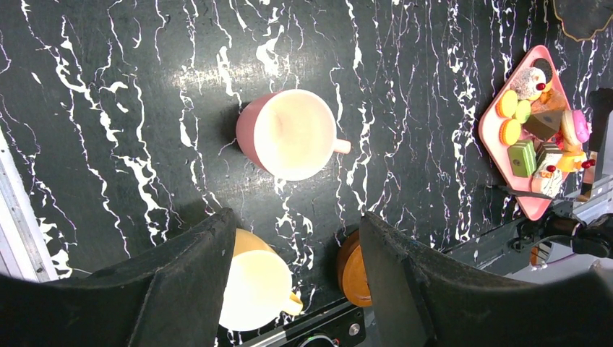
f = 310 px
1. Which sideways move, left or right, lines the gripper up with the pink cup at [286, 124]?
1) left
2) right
1
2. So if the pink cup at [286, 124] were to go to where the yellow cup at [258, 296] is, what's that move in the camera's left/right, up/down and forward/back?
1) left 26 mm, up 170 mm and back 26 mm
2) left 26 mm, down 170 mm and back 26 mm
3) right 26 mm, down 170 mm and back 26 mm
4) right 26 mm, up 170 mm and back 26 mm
2
